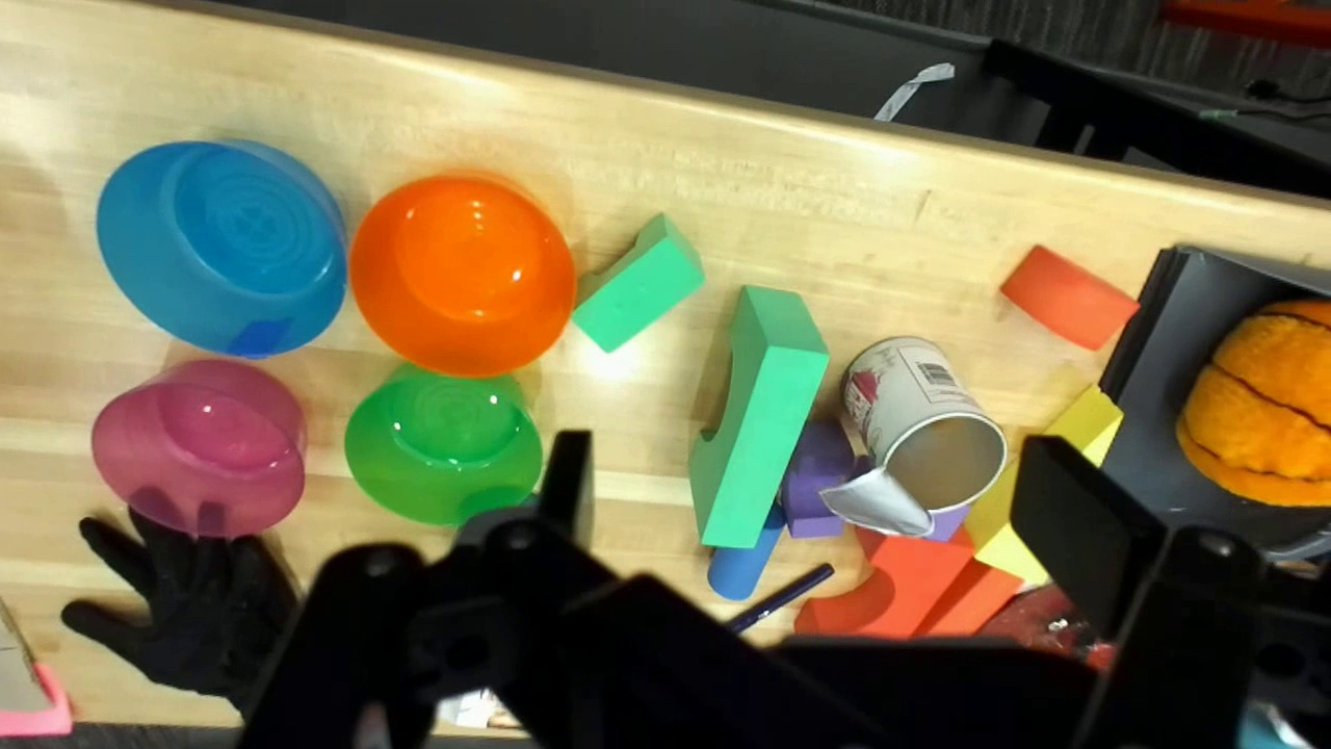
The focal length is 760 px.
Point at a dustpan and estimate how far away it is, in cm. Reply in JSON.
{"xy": [1133, 447], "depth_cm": 55.6}
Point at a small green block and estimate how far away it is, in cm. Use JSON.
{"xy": [641, 291], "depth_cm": 41.8}
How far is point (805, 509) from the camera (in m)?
0.49
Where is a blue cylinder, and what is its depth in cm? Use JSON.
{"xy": [748, 562], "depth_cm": 54.7}
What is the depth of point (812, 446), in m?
0.50
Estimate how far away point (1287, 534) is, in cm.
61.8
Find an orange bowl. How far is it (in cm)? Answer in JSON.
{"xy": [464, 275], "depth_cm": 42.9}
